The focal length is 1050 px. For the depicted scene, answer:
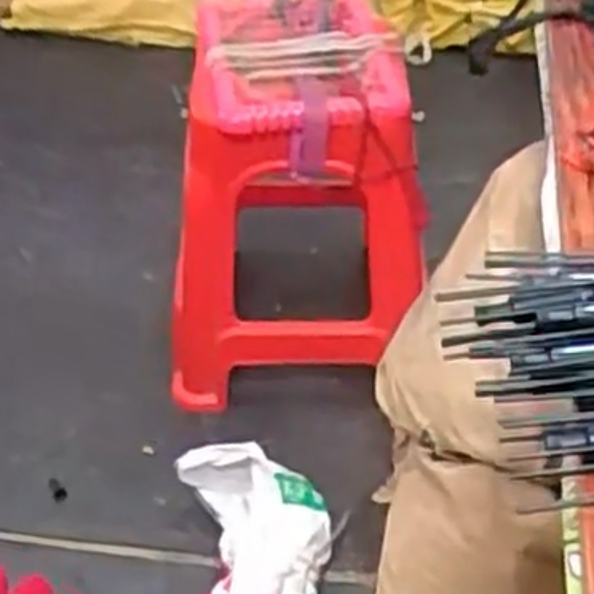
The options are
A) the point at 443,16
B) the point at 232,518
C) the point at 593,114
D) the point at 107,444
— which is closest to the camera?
the point at 593,114

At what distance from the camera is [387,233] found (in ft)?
4.991

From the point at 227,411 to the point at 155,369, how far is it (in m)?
0.155

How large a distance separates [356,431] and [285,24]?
0.615 m

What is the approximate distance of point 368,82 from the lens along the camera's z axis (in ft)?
4.651

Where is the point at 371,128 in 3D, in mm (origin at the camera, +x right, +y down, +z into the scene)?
(96, -216, 1357)

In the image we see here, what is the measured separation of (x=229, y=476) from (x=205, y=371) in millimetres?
240

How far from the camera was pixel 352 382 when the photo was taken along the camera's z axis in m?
1.610

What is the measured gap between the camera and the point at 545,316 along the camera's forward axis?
61.1cm

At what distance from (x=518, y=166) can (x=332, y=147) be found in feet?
1.018

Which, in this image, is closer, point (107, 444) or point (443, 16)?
point (107, 444)

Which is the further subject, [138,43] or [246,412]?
[138,43]

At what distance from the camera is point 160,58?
8.203 feet

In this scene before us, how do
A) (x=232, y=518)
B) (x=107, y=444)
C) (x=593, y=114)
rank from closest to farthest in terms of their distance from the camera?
(x=593, y=114), (x=232, y=518), (x=107, y=444)

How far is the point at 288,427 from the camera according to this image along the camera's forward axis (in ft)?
5.377

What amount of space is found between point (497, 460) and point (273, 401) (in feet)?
2.258

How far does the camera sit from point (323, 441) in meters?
1.613

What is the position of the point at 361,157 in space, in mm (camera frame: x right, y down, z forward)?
(86, -184, 1395)

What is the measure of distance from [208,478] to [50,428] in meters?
0.353

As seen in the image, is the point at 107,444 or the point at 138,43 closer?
the point at 107,444

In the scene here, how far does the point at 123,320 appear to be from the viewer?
6.086ft

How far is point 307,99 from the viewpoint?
4.473 ft

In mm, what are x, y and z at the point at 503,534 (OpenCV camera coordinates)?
(204, 234, 1025)
